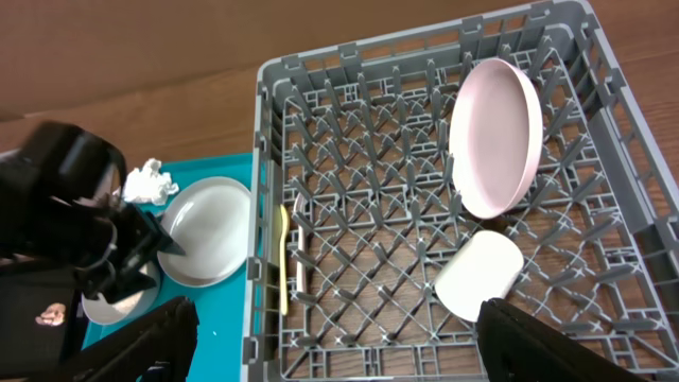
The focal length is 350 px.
Question: Would the hand remain short of the yellow utensil near 283,211 following a 20 cm forward move along its axis?
Answer: yes

Question: How far do I shift left or right to line up with the yellow utensil near 283,211, in centimetres? Just the number. Count right as positive.
Answer: -8.2

